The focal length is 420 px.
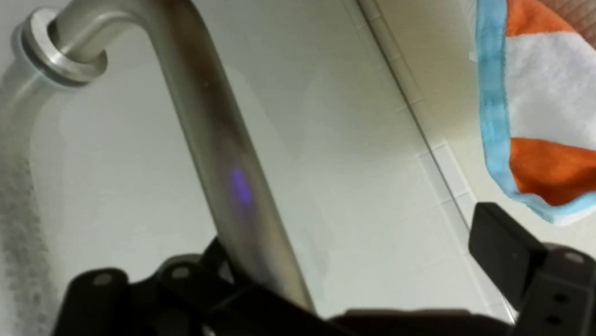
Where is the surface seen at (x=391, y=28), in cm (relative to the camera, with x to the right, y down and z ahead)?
(20.2, -30.2, 92.5)

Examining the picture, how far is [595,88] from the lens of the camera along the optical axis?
32.0cm

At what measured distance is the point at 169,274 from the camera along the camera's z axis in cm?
11.2

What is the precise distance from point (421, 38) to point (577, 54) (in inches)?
23.83

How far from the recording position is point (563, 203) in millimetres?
368

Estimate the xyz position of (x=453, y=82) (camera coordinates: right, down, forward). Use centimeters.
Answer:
(31.7, -17.4, 87.1)

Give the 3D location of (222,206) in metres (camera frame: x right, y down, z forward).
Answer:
(-0.021, 0.011, 0.116)

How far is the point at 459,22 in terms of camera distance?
86.4 cm

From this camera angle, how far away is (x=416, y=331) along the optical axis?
0.299 ft

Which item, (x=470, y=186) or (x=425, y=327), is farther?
(x=470, y=186)

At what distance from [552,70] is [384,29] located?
2.111 ft

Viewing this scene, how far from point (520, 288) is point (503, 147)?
0.282 metres

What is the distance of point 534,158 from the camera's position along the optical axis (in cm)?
37.7

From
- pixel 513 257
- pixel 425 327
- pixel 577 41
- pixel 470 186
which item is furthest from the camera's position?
pixel 470 186

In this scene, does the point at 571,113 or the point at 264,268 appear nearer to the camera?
the point at 264,268

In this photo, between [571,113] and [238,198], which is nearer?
[238,198]

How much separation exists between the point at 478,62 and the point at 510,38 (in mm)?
30

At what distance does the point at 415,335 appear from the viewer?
0.294ft

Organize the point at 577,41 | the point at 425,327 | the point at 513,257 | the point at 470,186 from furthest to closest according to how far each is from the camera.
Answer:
1. the point at 470,186
2. the point at 577,41
3. the point at 513,257
4. the point at 425,327

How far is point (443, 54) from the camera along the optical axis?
34.58 inches

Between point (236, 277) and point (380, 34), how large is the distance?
0.914 m

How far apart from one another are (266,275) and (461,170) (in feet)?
2.732

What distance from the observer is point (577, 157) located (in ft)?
1.161
